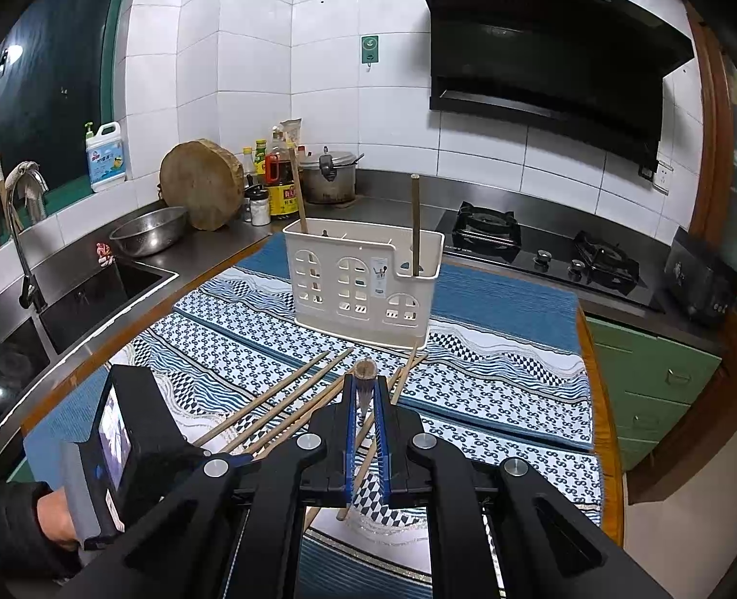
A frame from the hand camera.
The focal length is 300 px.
**Need the camera-distance difference: the spot at (391, 133) minus the spot at (115, 325).
A. 43.2 inches
B. 78.3 inches
C. 23.8 inches**
C. 23.8 inches

**Guess how far the spot at (338, 137) is from the lens.
A. 31.2 inches
B. 44.0 inches
C. 15.7 inches
D. 22.2 inches**
B. 44.0 inches

**I want the one farther from the camera, the spot at (529, 108) or the spot at (130, 275).
A. the spot at (130, 275)
B. the spot at (529, 108)**
B. the spot at (529, 108)

**Give me the range from the camera to the spot at (582, 122).
A. 27.2 inches
B. 8.8 inches
C. 15.5 inches
D. 5.0 inches**
A. 27.2 inches

**what depth is the spot at (203, 231) at
A. 33.8 inches
B. 16.2 inches**
A. 33.8 inches

**What distance separates the spot at (130, 275) from the spot at (338, 137)?
A. 37.2 inches
B. 76.5 inches**
A. 37.2 inches

